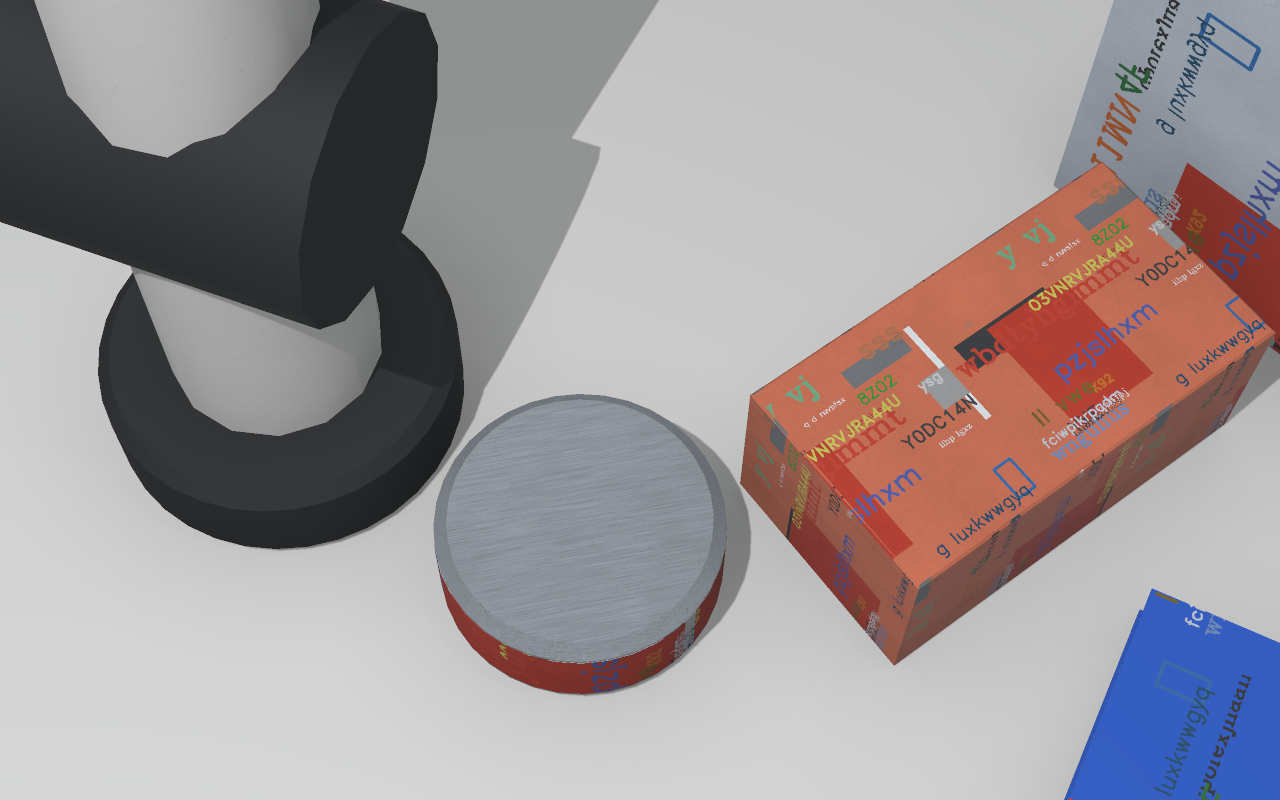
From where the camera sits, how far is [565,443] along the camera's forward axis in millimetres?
608

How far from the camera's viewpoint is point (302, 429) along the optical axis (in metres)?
0.61

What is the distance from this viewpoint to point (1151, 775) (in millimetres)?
581

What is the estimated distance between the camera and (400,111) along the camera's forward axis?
522 mm

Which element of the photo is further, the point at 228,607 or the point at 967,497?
the point at 228,607

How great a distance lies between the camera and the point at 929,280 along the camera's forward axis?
606 millimetres

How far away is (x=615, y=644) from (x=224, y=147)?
185 mm

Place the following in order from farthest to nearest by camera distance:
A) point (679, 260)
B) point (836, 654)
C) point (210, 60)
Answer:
point (679, 260) → point (836, 654) → point (210, 60)

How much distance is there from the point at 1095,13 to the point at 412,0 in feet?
0.79

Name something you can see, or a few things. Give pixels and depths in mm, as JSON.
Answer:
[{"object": "box", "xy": [998, 408], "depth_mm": 587}]

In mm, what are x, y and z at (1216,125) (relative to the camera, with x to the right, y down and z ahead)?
(170, -81, 611)

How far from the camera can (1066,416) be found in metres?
0.59

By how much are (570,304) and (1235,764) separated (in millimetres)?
248

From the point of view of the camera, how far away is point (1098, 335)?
0.60 m

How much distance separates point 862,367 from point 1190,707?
0.440ft

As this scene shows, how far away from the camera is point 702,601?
59.1 cm

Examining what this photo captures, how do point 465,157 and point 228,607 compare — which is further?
point 465,157

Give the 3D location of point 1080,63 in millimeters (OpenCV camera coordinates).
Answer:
(152, -116, 717)
